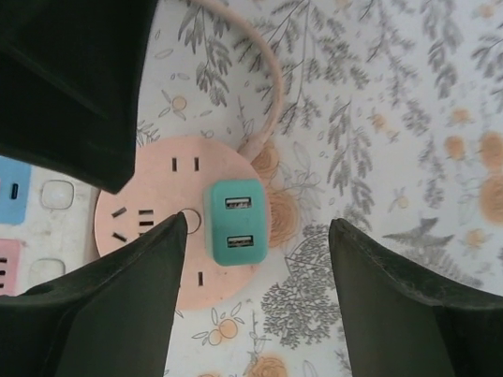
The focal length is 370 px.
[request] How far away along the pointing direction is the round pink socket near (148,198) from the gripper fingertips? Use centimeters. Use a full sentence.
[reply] For the fingertips to be even with the round pink socket near (148,198), the arm must advance 4.3 cm.
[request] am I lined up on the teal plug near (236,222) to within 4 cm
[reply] Yes.
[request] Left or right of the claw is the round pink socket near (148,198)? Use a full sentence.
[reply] In the photo, the round pink socket near (148,198) is found to the left of the gripper.
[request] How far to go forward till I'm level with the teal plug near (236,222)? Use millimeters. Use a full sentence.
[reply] Depth-wise, along the approach, the teal plug near (236,222) lies in front of the fingers by 14 mm.
